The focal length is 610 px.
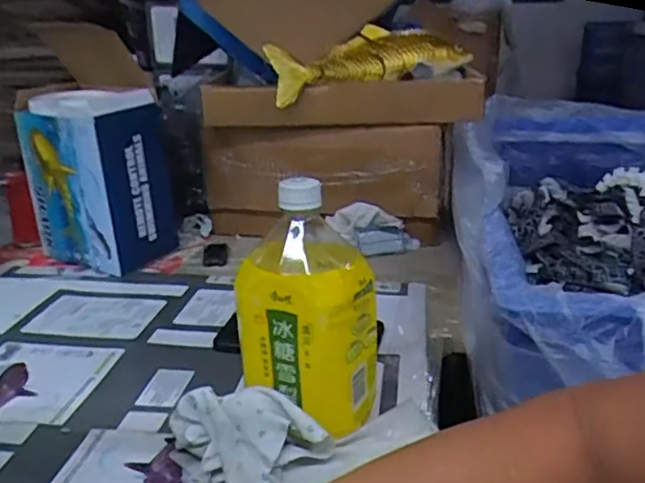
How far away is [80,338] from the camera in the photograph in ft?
2.12

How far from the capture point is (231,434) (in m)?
0.44

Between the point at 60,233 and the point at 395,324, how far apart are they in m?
0.47

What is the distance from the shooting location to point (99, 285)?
767 millimetres

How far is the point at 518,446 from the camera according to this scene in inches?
13.02

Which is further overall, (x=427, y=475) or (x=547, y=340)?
(x=547, y=340)

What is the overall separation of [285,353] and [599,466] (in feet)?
0.72

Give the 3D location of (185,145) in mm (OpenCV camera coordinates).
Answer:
(-208, -146, 939)

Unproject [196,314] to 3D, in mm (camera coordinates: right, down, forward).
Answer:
(-142, 82, 700)

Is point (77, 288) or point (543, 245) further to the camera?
point (543, 245)

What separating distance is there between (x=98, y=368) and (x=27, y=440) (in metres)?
0.10

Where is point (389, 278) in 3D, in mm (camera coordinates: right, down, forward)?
(85, 47, 779)

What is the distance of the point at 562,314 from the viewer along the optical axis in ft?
1.55

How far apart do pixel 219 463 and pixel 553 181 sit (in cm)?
94.2

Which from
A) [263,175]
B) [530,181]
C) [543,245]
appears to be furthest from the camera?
[530,181]

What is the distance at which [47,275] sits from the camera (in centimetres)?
80.3

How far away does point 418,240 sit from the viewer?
0.87 meters

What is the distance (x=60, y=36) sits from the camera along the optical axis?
789mm

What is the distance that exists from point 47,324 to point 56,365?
95 millimetres

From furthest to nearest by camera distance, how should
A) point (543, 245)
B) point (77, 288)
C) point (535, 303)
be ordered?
point (543, 245) → point (77, 288) → point (535, 303)

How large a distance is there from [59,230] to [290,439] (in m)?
0.52

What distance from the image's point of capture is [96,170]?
745 millimetres

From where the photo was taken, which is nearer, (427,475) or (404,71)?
(427,475)
